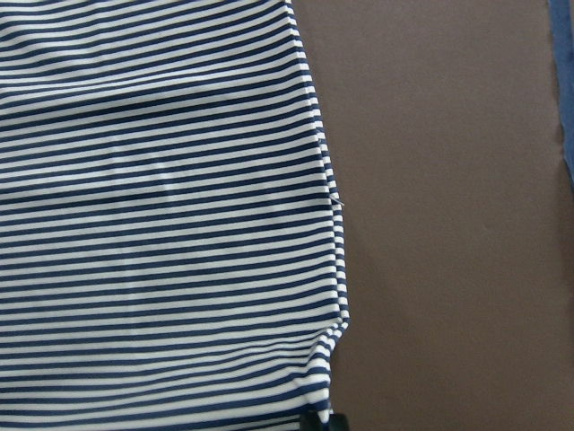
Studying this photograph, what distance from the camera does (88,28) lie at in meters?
0.236

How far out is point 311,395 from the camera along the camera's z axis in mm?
173

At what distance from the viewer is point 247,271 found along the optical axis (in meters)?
0.217

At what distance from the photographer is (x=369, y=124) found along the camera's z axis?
0.216 metres

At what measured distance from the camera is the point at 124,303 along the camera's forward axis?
224 mm

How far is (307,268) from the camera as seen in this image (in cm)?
21.4

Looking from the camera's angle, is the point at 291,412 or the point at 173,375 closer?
the point at 291,412

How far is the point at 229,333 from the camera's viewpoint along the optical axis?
0.707 feet

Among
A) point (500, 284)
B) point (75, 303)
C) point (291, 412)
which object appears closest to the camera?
point (291, 412)

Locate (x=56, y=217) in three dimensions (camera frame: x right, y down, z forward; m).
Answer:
(-0.128, 0.002, 0.230)

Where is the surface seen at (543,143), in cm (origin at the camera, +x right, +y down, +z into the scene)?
(12.7, -3.5, 20.6)

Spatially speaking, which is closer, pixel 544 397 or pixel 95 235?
pixel 544 397

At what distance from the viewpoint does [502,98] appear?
209mm

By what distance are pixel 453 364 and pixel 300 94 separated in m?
0.156

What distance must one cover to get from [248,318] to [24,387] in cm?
13.0

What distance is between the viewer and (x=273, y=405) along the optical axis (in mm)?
181

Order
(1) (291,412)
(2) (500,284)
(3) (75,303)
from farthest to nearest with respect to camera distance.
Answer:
(3) (75,303)
(2) (500,284)
(1) (291,412)

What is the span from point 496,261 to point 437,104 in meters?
0.084

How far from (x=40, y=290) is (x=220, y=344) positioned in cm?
10.5

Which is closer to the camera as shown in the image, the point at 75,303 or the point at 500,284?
the point at 500,284

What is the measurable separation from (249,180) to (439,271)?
0.353ft

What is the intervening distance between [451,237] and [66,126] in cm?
21.6

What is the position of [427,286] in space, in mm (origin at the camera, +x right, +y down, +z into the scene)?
(70, 36, 208)
